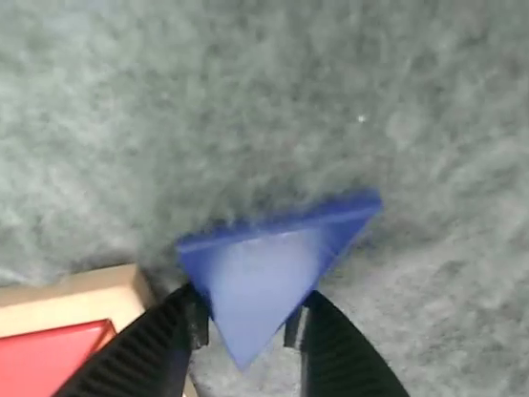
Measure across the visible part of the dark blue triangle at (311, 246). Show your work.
True span ≈ 4.8 cm
Endpoints: (209, 304), (378, 210)
Apparent span = √((378 − 209)² + (304 − 210)²) = 193 px
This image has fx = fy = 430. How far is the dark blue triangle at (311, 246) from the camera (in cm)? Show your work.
Distance from the camera = focal length × true span ÷ apparent span = 430 × 4.8 ÷ 193 = 10.7 cm
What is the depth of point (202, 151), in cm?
9.4
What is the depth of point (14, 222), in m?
0.10
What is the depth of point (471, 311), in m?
0.12
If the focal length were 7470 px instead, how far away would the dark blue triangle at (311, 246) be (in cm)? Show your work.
Distance from the camera = focal length × true span ÷ apparent span = 7470 × 4.8 ÷ 193 = 185.8 cm
